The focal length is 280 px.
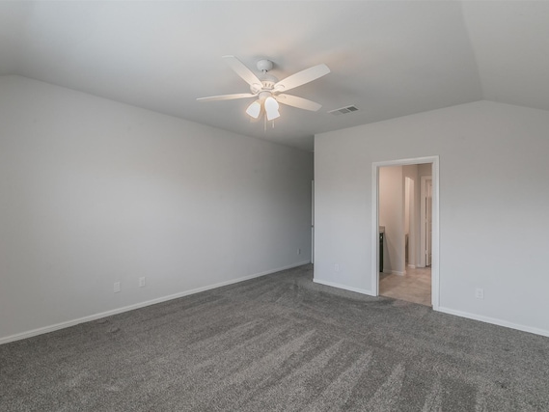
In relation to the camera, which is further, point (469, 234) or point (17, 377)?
point (469, 234)

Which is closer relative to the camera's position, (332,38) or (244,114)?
(332,38)

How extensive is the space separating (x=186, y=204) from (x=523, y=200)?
4244 mm

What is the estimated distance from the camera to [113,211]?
3.43m

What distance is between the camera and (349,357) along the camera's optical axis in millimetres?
2511

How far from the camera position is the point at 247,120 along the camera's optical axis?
414cm

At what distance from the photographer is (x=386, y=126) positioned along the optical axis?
163 inches

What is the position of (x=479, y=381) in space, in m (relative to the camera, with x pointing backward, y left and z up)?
(-2.20, -1.60, -1.38)

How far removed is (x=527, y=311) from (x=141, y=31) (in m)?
4.61

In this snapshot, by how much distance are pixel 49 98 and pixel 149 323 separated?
2731mm

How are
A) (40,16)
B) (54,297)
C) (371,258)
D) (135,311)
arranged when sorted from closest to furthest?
(40,16) < (54,297) < (135,311) < (371,258)

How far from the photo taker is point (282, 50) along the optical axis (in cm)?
224

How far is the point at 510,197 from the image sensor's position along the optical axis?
10.5 feet

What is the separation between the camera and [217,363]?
240 cm

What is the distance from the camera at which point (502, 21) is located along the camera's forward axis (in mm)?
1759

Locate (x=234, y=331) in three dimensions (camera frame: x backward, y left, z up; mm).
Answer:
(-3012, 437, -1373)

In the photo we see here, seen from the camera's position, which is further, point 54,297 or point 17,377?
point 54,297

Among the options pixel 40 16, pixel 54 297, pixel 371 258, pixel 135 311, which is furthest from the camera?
pixel 371 258

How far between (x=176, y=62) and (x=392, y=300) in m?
4.03

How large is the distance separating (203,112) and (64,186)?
1908 mm

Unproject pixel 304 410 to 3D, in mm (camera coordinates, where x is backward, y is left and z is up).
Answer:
(-1852, -198, -1369)

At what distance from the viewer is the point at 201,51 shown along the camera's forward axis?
228 cm

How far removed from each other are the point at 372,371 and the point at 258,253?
3.28m
